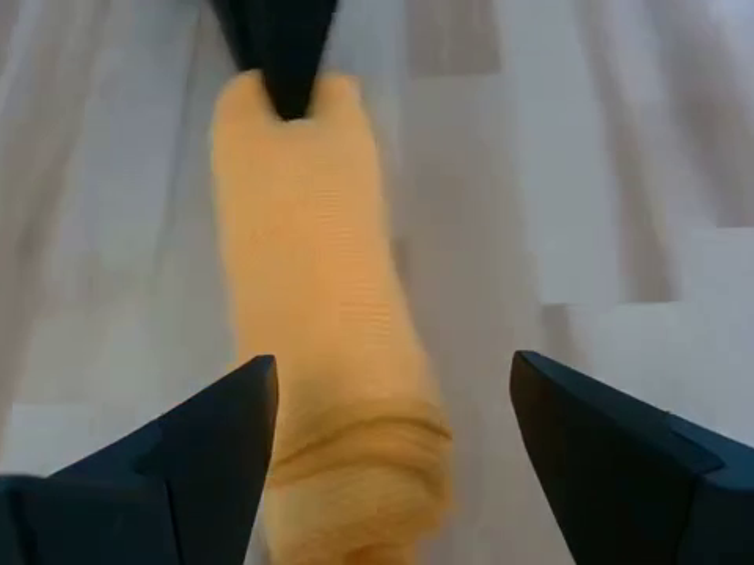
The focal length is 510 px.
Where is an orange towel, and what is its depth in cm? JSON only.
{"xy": [358, 488], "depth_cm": 13.0}
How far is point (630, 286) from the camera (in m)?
0.168
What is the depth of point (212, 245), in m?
0.187
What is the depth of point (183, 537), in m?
0.062
